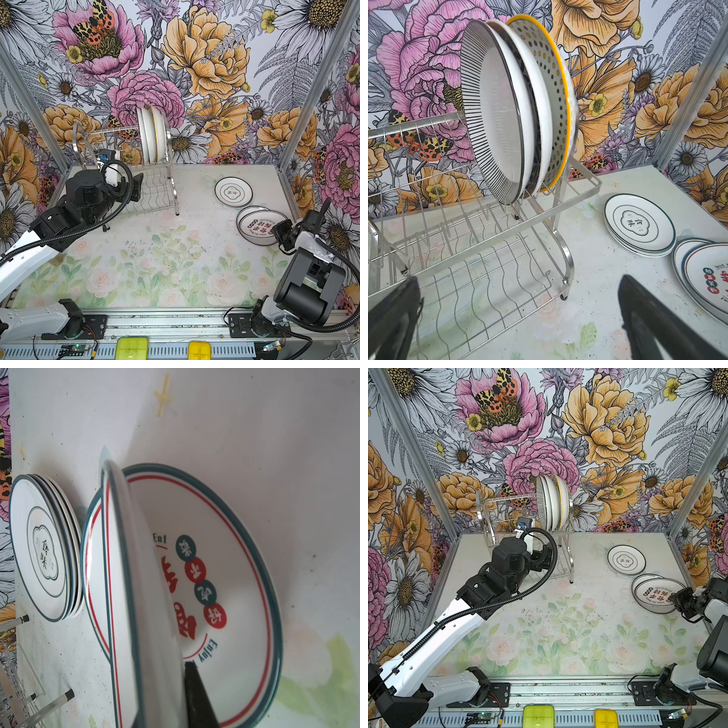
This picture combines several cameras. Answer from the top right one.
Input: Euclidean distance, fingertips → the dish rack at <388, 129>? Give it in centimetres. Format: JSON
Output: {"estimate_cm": 32.5}
